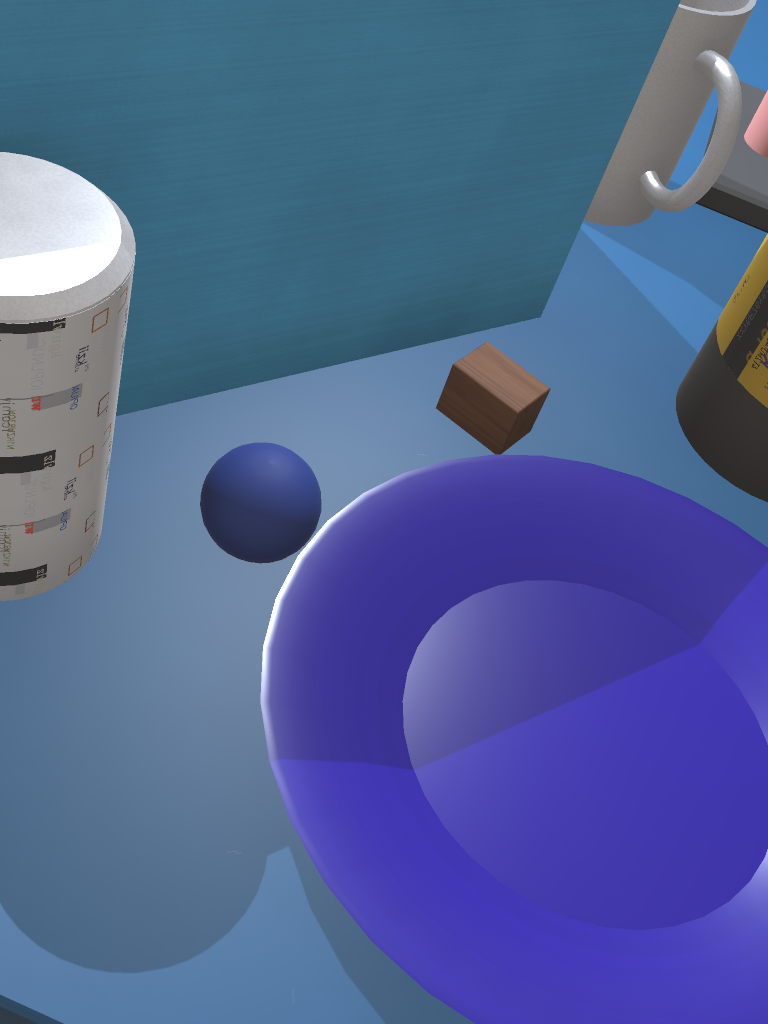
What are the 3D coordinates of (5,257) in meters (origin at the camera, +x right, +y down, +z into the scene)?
(-0.093, -0.062, 0.306)

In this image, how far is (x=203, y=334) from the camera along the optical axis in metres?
0.439

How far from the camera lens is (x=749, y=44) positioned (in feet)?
2.574

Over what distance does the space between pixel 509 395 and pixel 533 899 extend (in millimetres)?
191

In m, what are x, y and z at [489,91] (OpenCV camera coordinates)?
(0.036, -0.143, 0.423)

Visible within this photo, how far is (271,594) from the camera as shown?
1.354ft

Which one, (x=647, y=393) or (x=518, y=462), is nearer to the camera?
(x=518, y=462)

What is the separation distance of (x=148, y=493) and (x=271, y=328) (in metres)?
0.078

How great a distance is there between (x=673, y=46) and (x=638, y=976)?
38.6cm

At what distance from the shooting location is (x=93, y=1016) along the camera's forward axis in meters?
0.313

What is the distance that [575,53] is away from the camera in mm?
431

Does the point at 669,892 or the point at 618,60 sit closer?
the point at 669,892

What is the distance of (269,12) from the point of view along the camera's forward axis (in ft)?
1.154

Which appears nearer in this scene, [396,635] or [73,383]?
[73,383]

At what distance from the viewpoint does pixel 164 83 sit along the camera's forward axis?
0.351m

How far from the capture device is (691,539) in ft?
1.503

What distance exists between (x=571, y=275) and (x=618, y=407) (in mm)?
85
